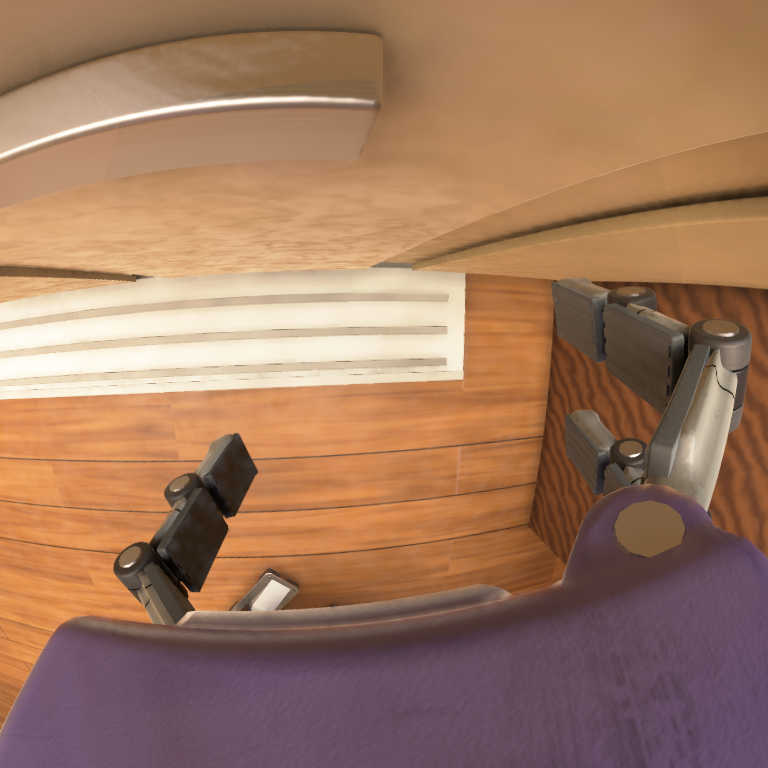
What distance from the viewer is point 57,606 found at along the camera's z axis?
757mm

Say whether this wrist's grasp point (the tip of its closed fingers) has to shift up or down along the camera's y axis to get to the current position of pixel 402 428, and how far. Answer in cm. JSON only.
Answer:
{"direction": "down", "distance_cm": 8.4}

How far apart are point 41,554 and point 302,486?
834 mm

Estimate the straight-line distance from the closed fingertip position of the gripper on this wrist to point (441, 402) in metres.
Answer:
0.706

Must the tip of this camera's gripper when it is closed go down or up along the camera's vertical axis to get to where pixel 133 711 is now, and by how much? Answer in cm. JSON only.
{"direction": "down", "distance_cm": 1.8}

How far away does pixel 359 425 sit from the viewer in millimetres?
816

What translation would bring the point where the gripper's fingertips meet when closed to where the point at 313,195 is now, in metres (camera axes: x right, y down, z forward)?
(-0.040, -0.104, 0.025)

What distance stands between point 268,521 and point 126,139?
34.62 inches

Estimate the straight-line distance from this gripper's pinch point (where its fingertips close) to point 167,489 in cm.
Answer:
9.0

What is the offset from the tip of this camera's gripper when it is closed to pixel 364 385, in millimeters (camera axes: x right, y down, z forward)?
(-46, -10, 653)

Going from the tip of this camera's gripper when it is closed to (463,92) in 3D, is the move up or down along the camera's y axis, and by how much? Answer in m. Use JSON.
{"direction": "up", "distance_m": 0.082}

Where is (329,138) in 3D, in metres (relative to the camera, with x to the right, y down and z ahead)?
(-0.011, -0.049, 0.067)

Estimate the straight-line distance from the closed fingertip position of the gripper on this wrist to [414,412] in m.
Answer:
0.692

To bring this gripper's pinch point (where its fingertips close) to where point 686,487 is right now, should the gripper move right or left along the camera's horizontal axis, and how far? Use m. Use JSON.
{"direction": "right", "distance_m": 0.033}

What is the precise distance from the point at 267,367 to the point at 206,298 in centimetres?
18.2

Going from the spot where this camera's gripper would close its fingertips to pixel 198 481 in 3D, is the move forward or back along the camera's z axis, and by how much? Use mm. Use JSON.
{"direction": "back", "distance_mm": 25}

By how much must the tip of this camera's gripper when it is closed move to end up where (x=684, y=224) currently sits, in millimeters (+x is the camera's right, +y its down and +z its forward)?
(162, -101, 12)

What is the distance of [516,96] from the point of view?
0.235ft

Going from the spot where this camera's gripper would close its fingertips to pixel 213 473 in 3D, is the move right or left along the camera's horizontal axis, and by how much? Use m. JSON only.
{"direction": "left", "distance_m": 0.066}

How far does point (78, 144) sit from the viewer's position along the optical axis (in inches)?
1.85
